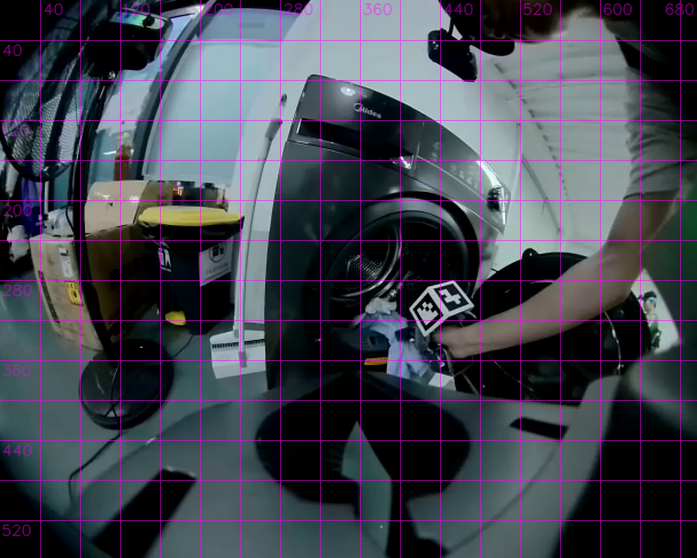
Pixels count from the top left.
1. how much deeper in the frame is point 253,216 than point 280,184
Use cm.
21.3cm
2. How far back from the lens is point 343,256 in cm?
30.2cm
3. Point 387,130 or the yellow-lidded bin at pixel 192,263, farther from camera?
The yellow-lidded bin at pixel 192,263
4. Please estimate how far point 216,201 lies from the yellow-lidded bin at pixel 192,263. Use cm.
88.4cm
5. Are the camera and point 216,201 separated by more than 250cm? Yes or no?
No
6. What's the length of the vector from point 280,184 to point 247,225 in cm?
28.5cm
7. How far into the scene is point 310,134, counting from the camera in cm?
21.0cm
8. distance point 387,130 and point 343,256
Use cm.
22.5cm
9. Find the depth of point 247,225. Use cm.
44.4cm
